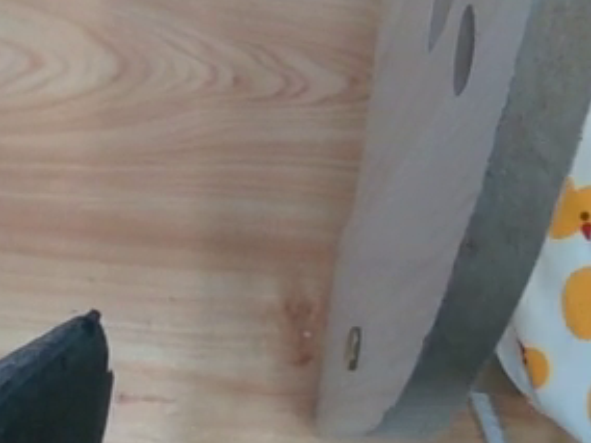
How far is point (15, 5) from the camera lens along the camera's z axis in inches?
14.20

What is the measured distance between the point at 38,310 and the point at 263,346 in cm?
8.2

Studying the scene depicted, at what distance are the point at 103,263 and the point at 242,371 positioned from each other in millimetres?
65

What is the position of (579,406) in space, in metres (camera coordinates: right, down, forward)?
(0.060, 0.039, 0.184)

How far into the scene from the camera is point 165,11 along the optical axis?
365 millimetres

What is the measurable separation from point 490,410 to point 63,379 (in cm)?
23.7

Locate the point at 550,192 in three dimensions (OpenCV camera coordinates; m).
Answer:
(0.036, -0.004, 0.126)

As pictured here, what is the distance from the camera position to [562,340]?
0.607 ft

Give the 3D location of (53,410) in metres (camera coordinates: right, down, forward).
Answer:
(-0.033, 0.026, 0.124)

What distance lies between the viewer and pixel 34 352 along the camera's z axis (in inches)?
4.88

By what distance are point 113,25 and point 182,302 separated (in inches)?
4.47

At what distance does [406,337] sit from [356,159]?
0.645ft

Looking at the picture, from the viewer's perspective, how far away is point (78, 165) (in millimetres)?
348

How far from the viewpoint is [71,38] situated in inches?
14.15

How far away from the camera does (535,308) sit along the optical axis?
0.19m

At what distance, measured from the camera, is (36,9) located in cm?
36.1

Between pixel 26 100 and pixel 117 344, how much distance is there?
0.328 ft

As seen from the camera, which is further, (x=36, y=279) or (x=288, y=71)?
(x=288, y=71)

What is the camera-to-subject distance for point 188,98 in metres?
0.36
